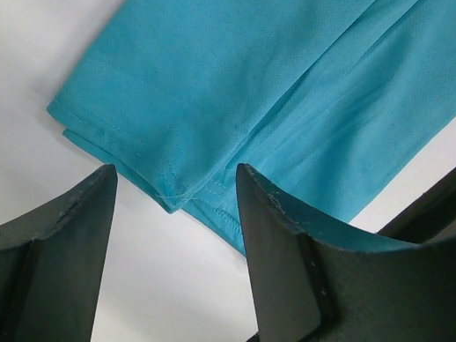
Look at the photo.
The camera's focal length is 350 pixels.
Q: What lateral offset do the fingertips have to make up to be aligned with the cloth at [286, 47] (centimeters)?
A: right by 7.0 cm
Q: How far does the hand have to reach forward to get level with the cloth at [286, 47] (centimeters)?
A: about 9.9 cm
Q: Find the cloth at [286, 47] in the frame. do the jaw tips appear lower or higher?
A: lower
